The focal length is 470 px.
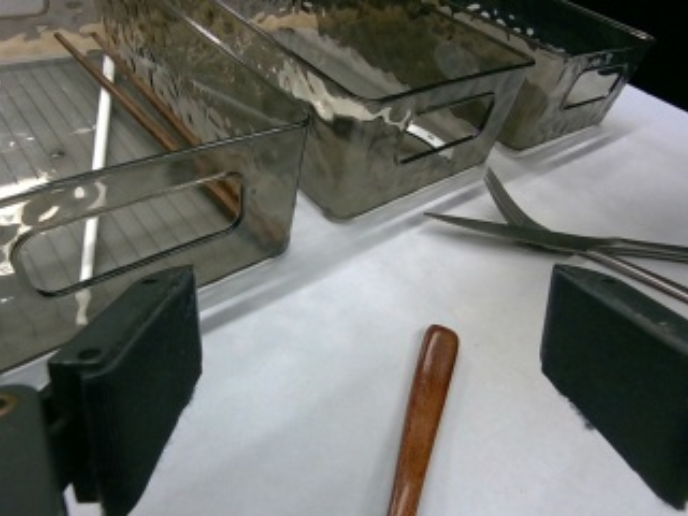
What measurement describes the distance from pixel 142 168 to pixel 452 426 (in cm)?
15.3

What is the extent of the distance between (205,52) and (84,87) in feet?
0.44

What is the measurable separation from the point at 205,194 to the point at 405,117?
11.8 cm

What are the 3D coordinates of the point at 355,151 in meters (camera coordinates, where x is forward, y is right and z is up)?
(0.235, 0.006, 0.053)

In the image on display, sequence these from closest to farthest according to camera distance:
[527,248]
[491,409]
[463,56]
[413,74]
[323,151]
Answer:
[491,409], [323,151], [527,248], [463,56], [413,74]

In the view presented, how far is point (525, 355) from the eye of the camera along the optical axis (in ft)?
0.73

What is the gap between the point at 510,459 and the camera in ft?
0.61

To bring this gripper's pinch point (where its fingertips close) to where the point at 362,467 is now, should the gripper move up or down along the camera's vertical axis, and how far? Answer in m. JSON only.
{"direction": "down", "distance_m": 0.070}

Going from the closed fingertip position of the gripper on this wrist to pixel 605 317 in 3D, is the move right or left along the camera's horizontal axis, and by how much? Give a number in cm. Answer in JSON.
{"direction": "right", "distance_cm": 3.7}

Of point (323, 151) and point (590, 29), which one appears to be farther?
point (590, 29)

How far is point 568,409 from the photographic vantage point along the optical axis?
0.21 m

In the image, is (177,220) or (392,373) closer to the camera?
(392,373)

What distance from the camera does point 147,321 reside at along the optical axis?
71 millimetres

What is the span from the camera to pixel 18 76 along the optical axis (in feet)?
1.03

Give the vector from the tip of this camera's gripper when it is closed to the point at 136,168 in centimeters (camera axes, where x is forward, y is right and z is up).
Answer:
(3.8, -7.6, 3.7)

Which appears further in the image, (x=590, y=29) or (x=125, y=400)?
(x=590, y=29)

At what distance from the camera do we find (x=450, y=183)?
1.044 ft

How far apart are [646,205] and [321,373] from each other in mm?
289

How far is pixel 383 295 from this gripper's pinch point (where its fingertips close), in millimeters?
123

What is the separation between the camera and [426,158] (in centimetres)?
28.2

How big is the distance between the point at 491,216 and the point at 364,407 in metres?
0.17

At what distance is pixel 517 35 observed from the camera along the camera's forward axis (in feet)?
1.06

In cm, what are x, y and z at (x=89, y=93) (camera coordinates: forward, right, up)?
(31.5, -17.5, 11.3)

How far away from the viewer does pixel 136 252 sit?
0.22 m

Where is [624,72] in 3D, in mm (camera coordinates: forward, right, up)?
(387, 232, 154)

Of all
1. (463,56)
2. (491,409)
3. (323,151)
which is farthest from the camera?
(463,56)

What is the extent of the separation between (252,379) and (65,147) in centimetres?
18.9
